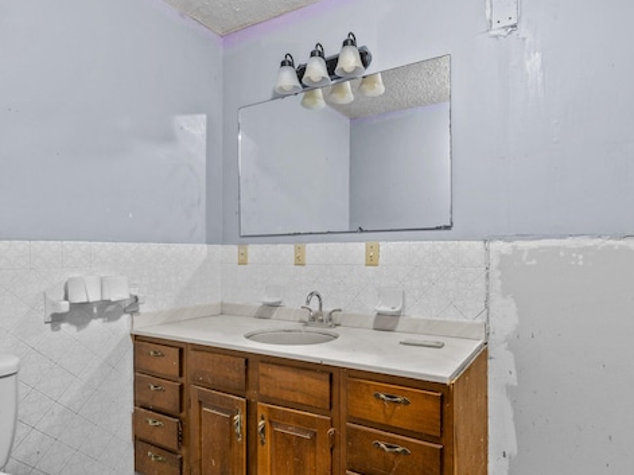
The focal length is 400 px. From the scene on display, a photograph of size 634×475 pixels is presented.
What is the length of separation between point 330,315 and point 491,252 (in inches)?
32.5

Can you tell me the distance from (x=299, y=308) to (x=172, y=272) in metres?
0.71

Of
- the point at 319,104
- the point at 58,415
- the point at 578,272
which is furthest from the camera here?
the point at 319,104

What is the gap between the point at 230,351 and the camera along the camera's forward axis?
1.64m

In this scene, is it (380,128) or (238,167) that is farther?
(238,167)

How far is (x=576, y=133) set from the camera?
1493 millimetres

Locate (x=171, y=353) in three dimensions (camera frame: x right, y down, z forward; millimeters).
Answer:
(-652, 525, 1853)

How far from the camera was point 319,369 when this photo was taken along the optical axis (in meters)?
1.41

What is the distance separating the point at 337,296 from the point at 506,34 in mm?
1394

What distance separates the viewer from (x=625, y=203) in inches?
55.1

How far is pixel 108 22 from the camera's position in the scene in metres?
1.99

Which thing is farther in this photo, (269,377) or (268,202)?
(268,202)

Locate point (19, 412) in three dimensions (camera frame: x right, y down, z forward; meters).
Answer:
(-1.15, 0.68, 1.63)

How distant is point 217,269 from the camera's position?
8.06ft

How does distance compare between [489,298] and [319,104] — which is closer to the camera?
[489,298]

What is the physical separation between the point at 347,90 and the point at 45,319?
5.58ft

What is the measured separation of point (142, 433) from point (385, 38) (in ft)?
7.37

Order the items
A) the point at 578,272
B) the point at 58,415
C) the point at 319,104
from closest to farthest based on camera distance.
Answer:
the point at 578,272, the point at 58,415, the point at 319,104

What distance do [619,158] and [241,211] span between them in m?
1.88

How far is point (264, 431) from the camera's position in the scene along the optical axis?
1.54 m

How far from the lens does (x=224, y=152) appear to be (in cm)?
254

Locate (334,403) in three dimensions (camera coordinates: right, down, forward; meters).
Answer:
(0.06, 0.57, 1.37)

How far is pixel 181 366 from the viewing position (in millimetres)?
1819
